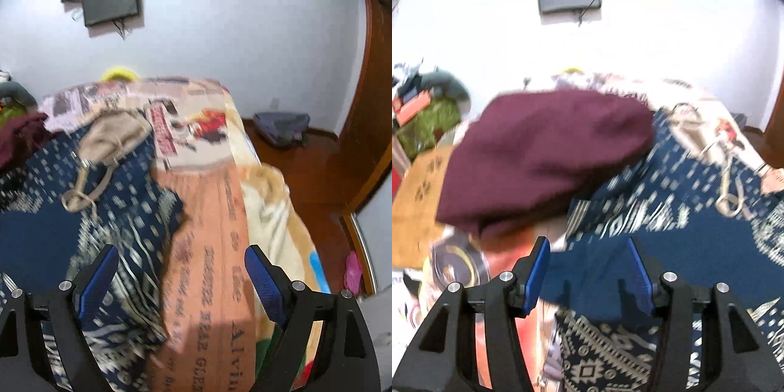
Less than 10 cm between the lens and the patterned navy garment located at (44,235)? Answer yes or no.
No.
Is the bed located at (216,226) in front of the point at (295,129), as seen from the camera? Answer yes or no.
Yes.
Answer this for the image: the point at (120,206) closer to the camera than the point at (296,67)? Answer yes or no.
Yes.
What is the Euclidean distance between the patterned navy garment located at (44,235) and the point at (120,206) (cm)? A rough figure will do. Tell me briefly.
Straight line: 14 cm.
